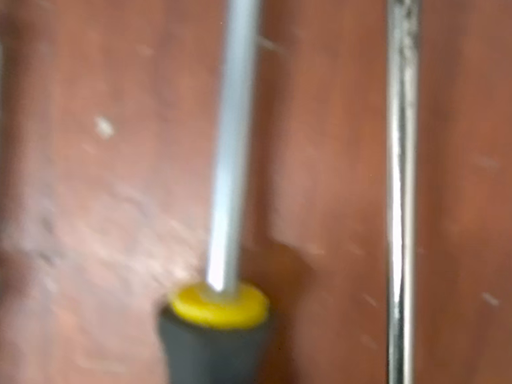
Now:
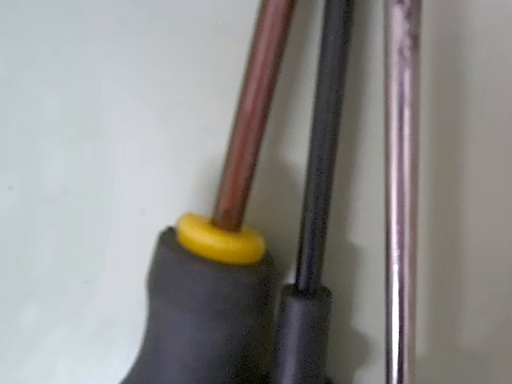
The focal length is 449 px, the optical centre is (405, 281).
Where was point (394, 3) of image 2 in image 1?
moved
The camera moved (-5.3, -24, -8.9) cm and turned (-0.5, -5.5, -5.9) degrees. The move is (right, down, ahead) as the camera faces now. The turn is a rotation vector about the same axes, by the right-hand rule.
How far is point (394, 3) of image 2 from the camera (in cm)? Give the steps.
In image 1: it moved, so can't triangulate
Estimated depth: about 6.4 cm
